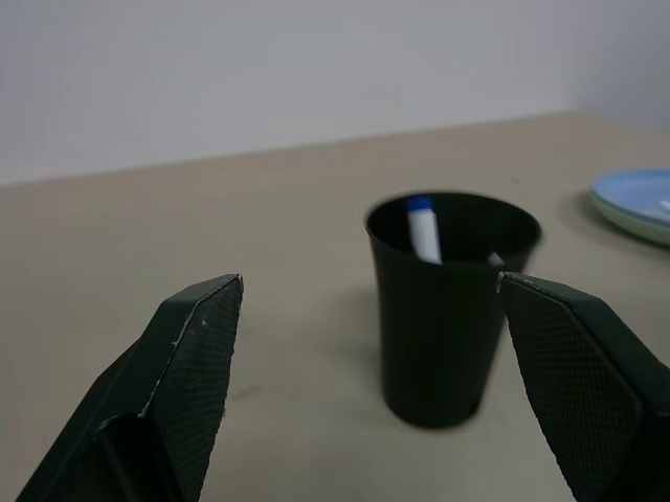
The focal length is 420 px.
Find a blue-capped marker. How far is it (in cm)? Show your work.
Location: (423, 227)
Edges: (410, 232), (438, 229)
Span in pixels = sqrt((438 - 410)**2 + (232 - 229)**2) = 28 px
True span ~ 1.5 cm
Distance from the camera = focal length * true span / span in pixels = 420 * 1.5 / 28 = 22.5 cm
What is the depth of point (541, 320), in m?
0.083
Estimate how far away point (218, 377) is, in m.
0.083
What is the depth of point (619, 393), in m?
0.061
